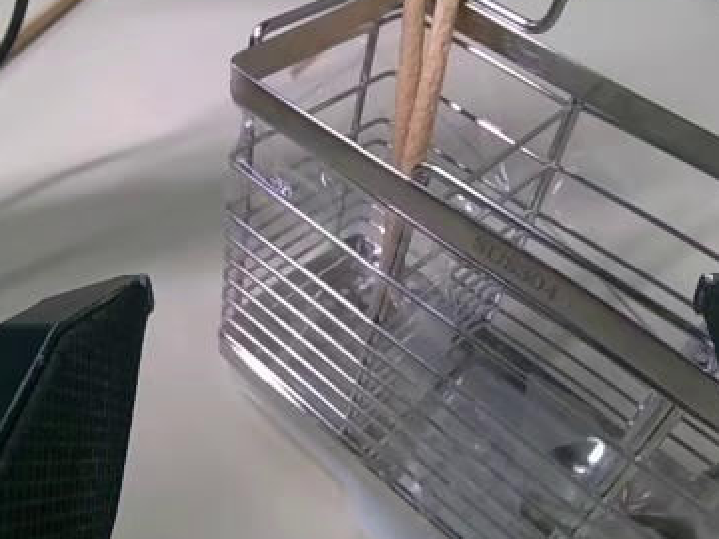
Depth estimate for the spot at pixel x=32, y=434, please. 6.5 cm
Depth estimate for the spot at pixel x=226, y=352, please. 29.9 cm
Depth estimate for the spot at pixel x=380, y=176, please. 19.0 cm
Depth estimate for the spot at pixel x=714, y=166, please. 22.5 cm
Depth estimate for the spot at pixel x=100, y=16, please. 47.1 cm
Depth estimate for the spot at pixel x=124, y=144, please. 39.7 cm
